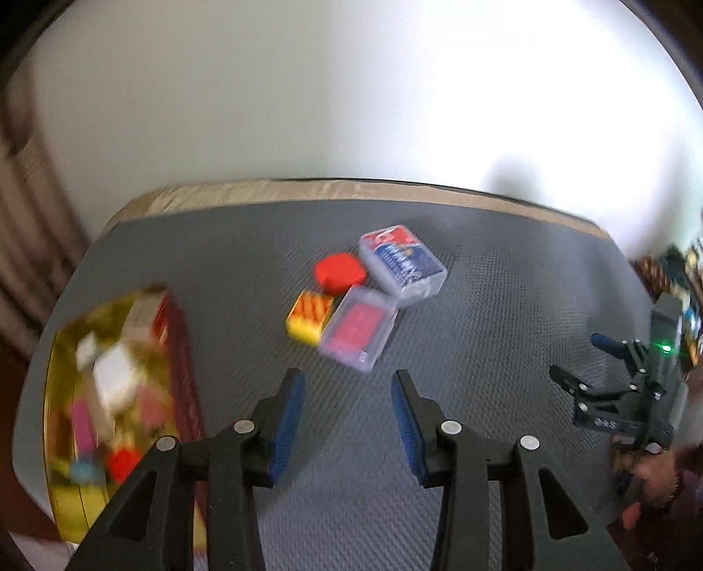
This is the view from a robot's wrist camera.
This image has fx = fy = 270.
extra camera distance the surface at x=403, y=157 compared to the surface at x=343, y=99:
0.089 m.
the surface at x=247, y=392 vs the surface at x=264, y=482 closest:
The surface at x=264, y=482.
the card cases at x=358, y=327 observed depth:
0.245 m.
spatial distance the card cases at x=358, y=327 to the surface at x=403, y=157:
0.383 m.
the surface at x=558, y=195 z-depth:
0.483 m.
